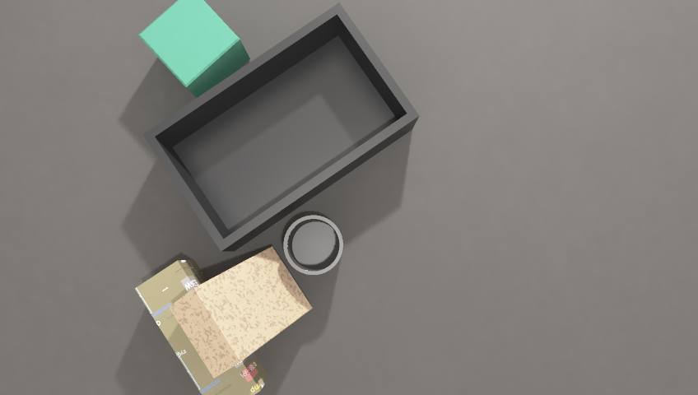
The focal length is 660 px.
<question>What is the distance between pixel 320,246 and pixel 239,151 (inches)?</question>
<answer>4.2 in</answer>
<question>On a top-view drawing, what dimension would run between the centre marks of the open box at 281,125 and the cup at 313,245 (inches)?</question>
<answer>3.7 in</answer>
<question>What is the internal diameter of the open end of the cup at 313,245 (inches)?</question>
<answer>1.6 in</answer>
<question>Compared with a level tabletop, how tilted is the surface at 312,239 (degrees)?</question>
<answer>0°</answer>
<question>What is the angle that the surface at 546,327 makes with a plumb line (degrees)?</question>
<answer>90°</answer>
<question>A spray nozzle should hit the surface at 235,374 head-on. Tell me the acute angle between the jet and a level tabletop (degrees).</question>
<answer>90°</answer>
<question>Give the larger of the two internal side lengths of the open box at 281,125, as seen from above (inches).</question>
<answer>6.7 in</answer>
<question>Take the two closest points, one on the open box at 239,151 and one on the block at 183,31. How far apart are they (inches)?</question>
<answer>0.5 in</answer>
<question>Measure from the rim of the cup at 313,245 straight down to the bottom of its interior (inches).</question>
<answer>1.6 in</answer>
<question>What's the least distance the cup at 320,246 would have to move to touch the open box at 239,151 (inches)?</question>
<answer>0.5 in</answer>
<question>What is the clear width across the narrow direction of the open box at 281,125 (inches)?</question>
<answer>3.8 in</answer>
